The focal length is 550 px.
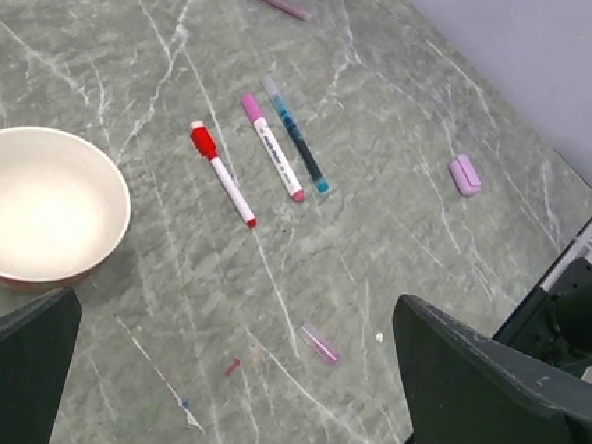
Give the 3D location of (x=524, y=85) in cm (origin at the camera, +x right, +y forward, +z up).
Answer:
(31.6, 78.4, 18.9)

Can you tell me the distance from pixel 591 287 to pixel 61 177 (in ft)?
1.557

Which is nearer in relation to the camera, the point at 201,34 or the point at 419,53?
the point at 201,34

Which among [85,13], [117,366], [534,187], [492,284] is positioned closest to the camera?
[117,366]

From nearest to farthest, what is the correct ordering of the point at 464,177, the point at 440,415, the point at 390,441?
the point at 440,415 → the point at 390,441 → the point at 464,177

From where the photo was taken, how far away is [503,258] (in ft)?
1.931

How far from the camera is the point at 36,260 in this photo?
36.6cm

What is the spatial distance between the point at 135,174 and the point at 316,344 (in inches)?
8.05

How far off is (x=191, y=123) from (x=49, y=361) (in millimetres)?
398

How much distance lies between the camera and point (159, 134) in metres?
0.481

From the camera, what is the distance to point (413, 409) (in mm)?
132

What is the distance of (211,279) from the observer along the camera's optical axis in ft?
1.413

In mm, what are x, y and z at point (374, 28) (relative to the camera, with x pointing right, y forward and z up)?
(98, 709, 246)

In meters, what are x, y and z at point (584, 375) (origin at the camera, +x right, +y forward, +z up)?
(0.278, 0.538, -0.148)

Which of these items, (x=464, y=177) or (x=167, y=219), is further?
(x=464, y=177)

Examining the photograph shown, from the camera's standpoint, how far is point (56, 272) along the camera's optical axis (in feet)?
1.200

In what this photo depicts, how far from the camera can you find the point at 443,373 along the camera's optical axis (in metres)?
0.111

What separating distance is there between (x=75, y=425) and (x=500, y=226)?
1.559ft

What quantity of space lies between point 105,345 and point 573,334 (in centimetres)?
43.0

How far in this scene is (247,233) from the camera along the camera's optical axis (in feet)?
1.533

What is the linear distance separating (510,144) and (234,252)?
423 mm

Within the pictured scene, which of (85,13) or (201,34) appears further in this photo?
(201,34)

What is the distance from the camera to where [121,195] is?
364 millimetres
